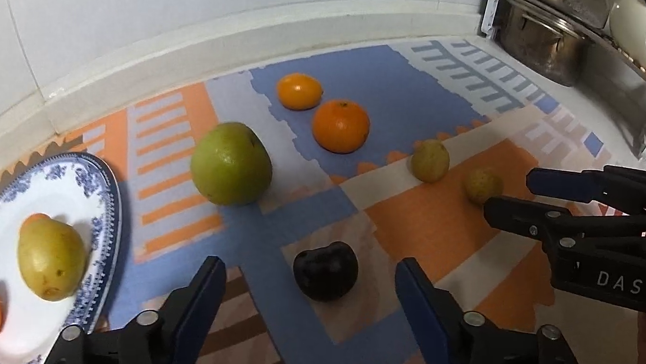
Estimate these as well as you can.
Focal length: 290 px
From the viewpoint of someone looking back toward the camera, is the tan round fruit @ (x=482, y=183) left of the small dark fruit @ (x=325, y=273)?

Yes.

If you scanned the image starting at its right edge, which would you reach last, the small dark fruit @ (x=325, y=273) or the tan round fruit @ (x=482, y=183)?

The small dark fruit.

